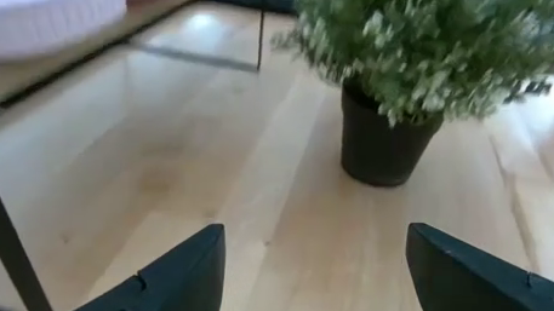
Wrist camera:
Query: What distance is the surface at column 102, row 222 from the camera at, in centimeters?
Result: 27.2 cm.
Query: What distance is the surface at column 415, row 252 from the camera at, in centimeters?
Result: 10.0 cm.
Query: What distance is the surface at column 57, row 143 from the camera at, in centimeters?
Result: 34.6 cm.
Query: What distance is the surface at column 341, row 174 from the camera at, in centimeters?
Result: 33.8 cm.
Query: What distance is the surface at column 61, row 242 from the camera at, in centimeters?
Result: 25.4 cm.
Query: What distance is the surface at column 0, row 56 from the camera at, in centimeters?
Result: 14.4 cm.
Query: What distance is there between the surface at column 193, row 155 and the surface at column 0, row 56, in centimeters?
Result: Around 20.6 cm.
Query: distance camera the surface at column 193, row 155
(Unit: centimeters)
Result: It's roughly 34.5 cm from the lens.
